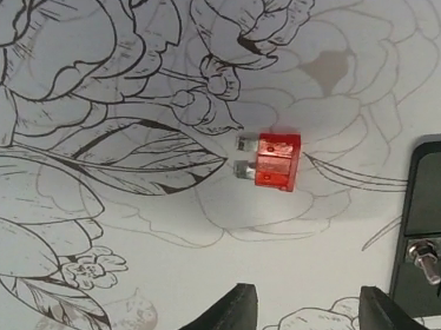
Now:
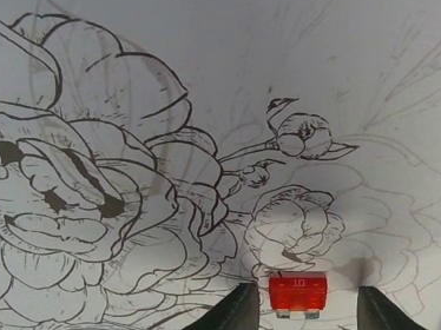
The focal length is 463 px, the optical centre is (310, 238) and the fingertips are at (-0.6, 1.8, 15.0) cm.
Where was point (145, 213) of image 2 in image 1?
out of view
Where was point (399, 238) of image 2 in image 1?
[378, 21]
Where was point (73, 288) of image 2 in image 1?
out of view
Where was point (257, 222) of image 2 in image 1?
out of view
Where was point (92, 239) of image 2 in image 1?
out of view
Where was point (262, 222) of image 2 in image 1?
out of view
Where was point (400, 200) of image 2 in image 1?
out of view
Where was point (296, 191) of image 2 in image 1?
out of view
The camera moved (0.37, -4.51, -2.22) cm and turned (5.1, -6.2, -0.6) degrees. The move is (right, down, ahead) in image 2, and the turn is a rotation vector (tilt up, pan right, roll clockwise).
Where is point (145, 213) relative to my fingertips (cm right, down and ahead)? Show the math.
Same point in image 1: out of view, so can't triangulate
Estimated depth ~ 13.5 cm
Right of the camera = (x - centre x) * depth / focal length = (145 - 310) * 13.5 / 463 = -4.8 cm
Down from the camera = (y - centre y) * depth / focal length = (213 - 238) * 13.5 / 463 = -0.7 cm
From the fingertips = (right, down, depth) - fingertips = (-4.8, -0.7, 13.5) - (-0.6, 1.8, 15.0) = (-4.2, -2.5, -1.5) cm
Between the fingers? no
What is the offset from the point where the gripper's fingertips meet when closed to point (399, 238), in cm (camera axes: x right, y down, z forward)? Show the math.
Same point in image 1: (378, 21)
Lens distortion: small
With the camera's turn undone = (378, 21) rotated by (-5.1, 6.2, 0.6) degrees = (429, 66)
Shift in y = 66 - 238 = -172 px
Pixels from centre = 66 - 238 = -172 px
Depth = (focal length * move down - pixels from centre * move ahead) / shift = (463 * (-4.51) - (-172) * (-2.22)) / (-172) = (-2088.13 - 381.84) / (-172) = -2469.97 / (-172) = 14.4 cm
Right of the camera = (x - centre x) * depth / focal length = (399 - 310) * 14.4 / 463 = 2.8 cm
Down from the camera = (y - centre y) * depth / focal length = (238 - 238) * 14.4 / 463 = 0.0 cm
From the fingertips = (right, down, depth) - fingertips = (2.8, 0.0, 14.4) - (-0.6, 1.8, 15.0) = (3.4, -1.8, -0.6) cm
Between the fingers? maybe
